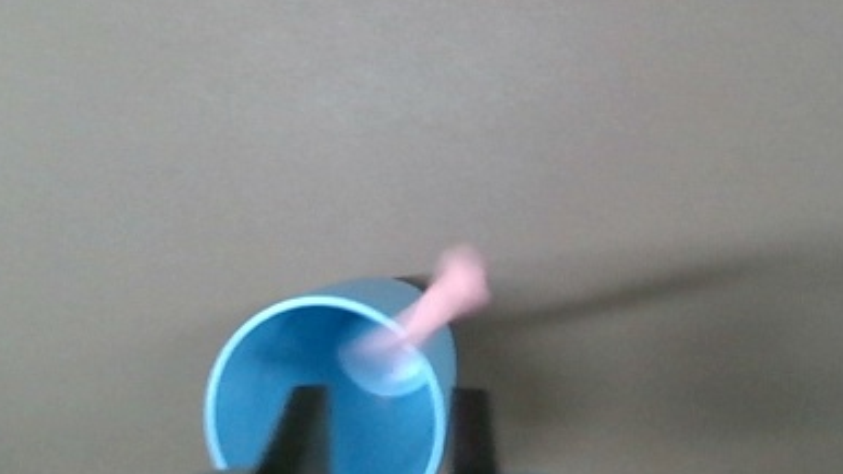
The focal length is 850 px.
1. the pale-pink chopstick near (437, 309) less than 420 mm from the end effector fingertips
Yep
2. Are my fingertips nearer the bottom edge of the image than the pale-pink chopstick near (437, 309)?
Yep
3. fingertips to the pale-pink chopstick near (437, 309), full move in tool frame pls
Right: 8 mm, down: 38 mm, forward: 193 mm
